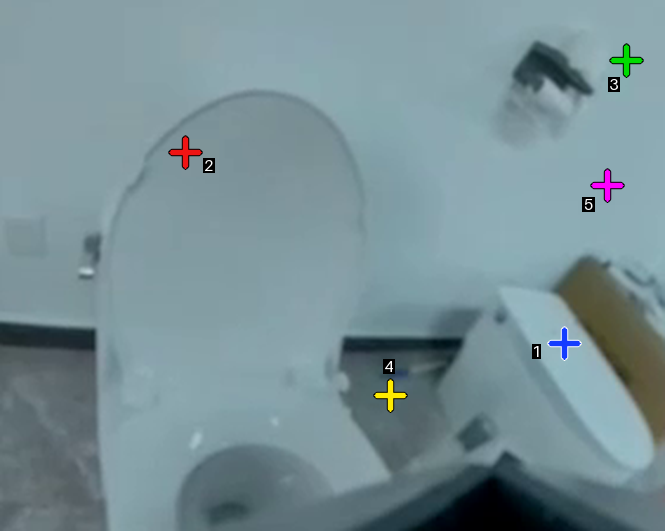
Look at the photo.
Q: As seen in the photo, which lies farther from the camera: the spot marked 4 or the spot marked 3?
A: the spot marked 4
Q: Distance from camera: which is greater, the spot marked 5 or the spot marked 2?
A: the spot marked 5
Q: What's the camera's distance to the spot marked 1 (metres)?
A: approximately 0.898 m
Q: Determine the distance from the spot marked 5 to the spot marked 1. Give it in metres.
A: approximately 0.610 m
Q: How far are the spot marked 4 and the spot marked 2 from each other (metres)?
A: approximately 0.983 m
